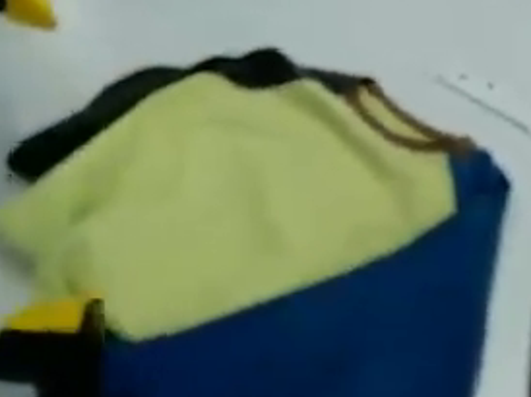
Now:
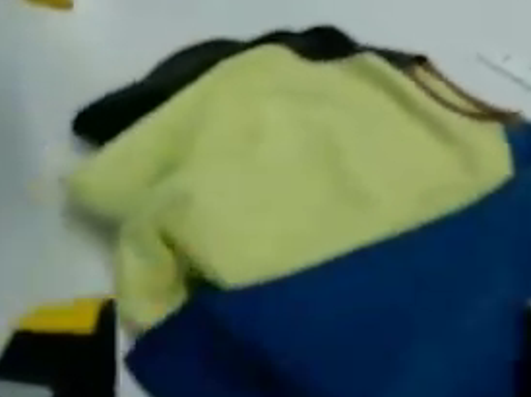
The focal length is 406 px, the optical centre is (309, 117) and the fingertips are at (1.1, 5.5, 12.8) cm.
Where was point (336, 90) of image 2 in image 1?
[271, 119]
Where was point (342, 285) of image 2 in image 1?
[248, 339]
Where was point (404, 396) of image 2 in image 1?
out of view
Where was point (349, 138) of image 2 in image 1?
[277, 174]
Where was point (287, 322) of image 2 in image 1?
[192, 377]
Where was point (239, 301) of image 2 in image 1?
[145, 353]
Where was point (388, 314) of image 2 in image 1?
[296, 371]
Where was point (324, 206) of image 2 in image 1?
[242, 249]
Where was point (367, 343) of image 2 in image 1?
out of view
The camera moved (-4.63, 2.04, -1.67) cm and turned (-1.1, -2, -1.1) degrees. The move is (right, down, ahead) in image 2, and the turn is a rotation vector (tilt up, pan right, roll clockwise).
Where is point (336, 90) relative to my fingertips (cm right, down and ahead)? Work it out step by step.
In image 1: (271, 119)
Lens distortion: small
Corrected for the turn = (271, 119) rotated by (1.1, 2, 1.1) degrees = (285, 111)
Shift in x = 285 - 336 = -51 px
Pixels from centre = 285 - 309 = -24 px
Depth = (focal length × move right - pixels from centre × move ahead) / shift = (406 × (-4.63) - (-24) × (-1.67)) / (-51) = (-1879.78 - 40.08) / (-51) = -1919.86 / (-51) = 37.6 cm
Right of the camera = (x - centre x) × depth / focal length = (336 - 309) × 37.6 / 406 = 2.5 cm
Down from the camera = (y - centre y) × depth / focal length = (90 - 117) × 37.6 / 406 = -2.5 cm
Offset = (right, down, depth) - fingertips = (2.5, -2.5, 37.6) - (1.1, 5.5, 12.8) = (1.4, -8.0, 24.8) cm
If I closed now, would that point be between the fingertips? no
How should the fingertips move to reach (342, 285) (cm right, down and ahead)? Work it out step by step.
In image 1: (248, 339)
Lens distortion: too large to triangulate
Depth ≈ 20.5 cm
Right of the camera ≈ 1.8 cm
Down from the camera ≈ 9.1 cm
Offset = (right, down, depth) - fingertips = (1.8, 9.1, 20.5) - (1.1, 5.5, 12.8) = (0.7, 3.6, 7.7) cm
If I closed now, would that point be between the fingertips? no
